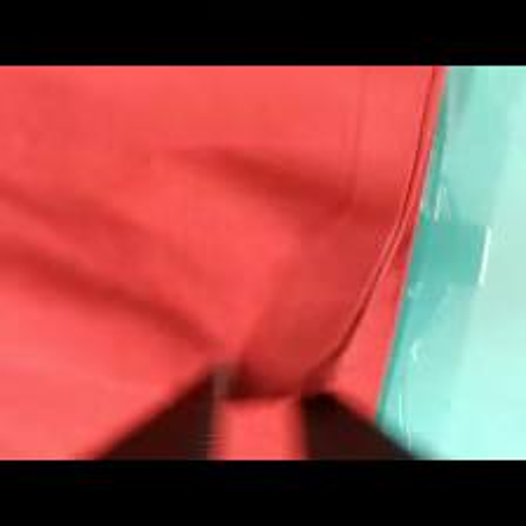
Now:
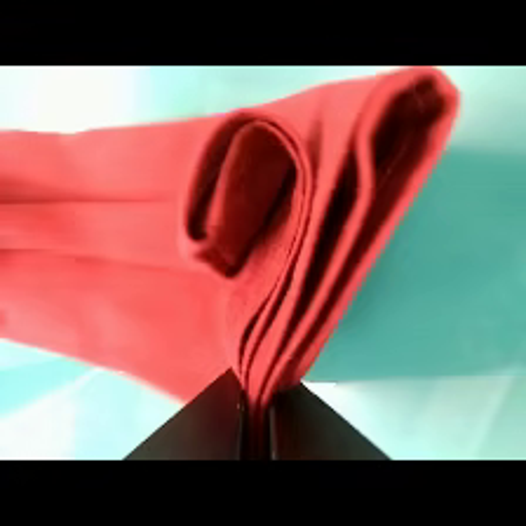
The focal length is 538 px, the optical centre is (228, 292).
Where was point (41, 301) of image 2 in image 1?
out of view
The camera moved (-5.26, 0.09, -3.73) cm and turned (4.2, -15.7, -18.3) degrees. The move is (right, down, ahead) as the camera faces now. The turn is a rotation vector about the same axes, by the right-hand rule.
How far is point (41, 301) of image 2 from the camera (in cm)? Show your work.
Same point in image 1: out of view, so can't triangulate
Estimated depth ≈ 26.4 cm
